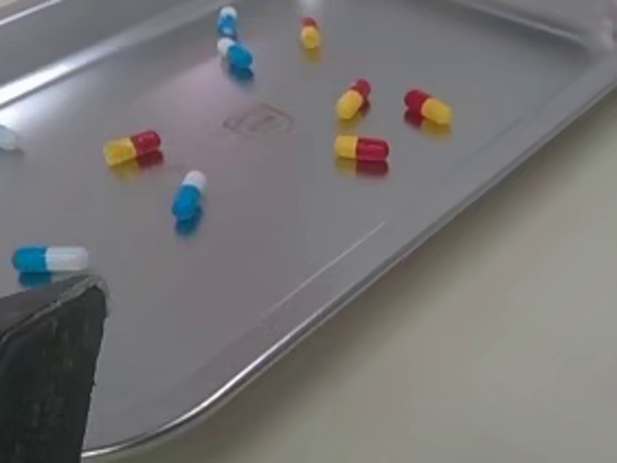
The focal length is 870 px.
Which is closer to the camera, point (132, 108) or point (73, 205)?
point (73, 205)

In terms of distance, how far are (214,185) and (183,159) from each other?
2.0cm

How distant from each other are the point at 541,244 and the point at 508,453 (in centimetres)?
7.4

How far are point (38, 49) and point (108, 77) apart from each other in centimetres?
3.0

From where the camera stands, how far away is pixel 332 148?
0.29 meters

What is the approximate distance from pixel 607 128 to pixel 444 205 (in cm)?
10.0

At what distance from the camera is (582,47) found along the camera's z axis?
33.5cm

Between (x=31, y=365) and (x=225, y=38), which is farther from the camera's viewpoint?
(x=225, y=38)

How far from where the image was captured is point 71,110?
317 millimetres

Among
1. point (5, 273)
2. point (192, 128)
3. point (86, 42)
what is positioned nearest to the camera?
point (5, 273)

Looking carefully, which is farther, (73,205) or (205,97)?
(205,97)

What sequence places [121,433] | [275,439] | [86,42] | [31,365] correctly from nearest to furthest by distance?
[31,365]
[121,433]
[275,439]
[86,42]

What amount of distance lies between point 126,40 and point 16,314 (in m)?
0.29

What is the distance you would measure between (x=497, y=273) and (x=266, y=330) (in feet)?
0.26

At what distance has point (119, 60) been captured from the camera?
1.132ft

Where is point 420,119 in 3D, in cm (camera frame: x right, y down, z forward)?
(3.9, -3.9, 30.2)

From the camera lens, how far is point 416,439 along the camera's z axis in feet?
0.66

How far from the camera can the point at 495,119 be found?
29.9cm

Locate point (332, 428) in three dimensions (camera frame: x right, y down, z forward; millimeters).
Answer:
(6, 46, 203)

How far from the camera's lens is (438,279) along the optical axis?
0.24 m

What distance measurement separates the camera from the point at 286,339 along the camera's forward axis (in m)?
0.19

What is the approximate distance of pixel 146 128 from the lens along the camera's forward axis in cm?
30.6

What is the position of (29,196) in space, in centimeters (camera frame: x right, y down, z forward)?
(-8.9, -1.1, 27.7)
